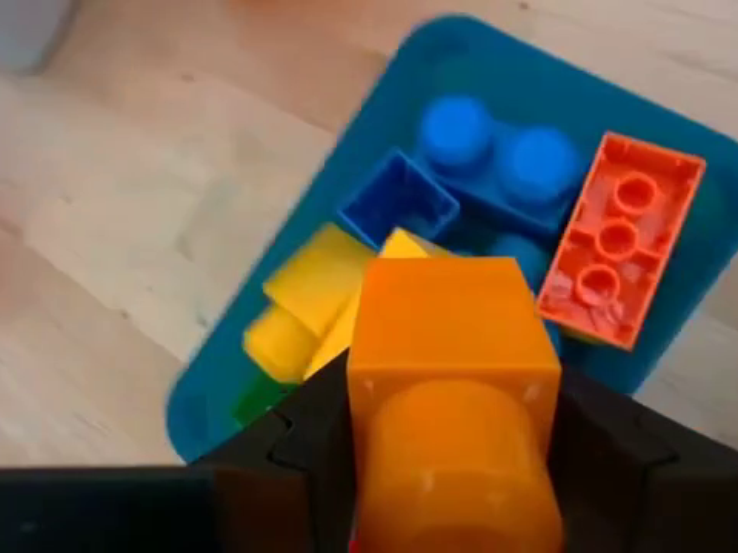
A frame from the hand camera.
**please estimate depth for the orange brick at (451, 377)
Use inches.**
2.8 inches.

**Is the separation between the blue tray at (732, 182) and the camera under 4 inches?**
No.

**Judge whether the surface at (79, 360) lies more than 20 inches away from the camera.**
No.

**Where along the depth axis is the surface at (45, 228), counting from the camera (inches)?**
11.7 inches.

**Is the separation between the surface at (86, 132) and the camera under 20 inches?**
Yes.

**Work out how far the surface at (68, 354) is from the camera's viewpoint. Use inches.**
11.0 inches.

**Depth of the surface at (523, 117) from the viewer (inches)?**
6.9 inches.

**Compute the depth of the surface at (43, 111) in camera coordinates. Use inches.**
12.3 inches.

